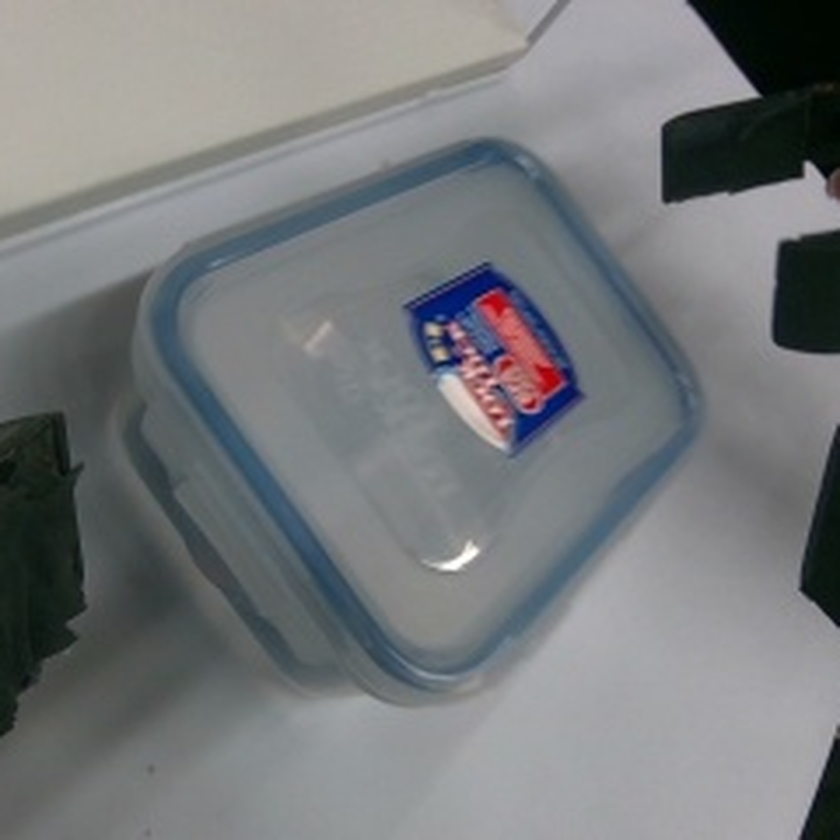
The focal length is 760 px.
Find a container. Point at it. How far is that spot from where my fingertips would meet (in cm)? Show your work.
Where the fingertips would meet: at (436, 470), depth ~ 11.4 cm
Container: at (418, 393), depth ~ 14.4 cm
Forward = object depth - fingertip depth = 14.4 - 11.4 = 3.0 cm
Right of the fingertips ~ -0.1 cm
Down from the fingertips ~ -1.3 cm
Total distance = sqrt(forward**2 + right**2 + down**2) = sqrt(3.0**2 + (-0.1)**2 + (-1.3)**2) = 3.3 cm
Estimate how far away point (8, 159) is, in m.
0.160
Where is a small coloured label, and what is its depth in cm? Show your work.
Position in the image: (491, 351)
Opposite edges: (442, 288), (544, 425)
Size in the image = sqrt((544 - 442)**2 + (425 - 288)**2) = 171 px
True size ~ 3.5 cm
Distance = focal length * true size / size in the image = 760 * 3.5 / 171 = 15.6 cm
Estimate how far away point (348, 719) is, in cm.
16.6
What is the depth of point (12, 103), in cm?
16.6
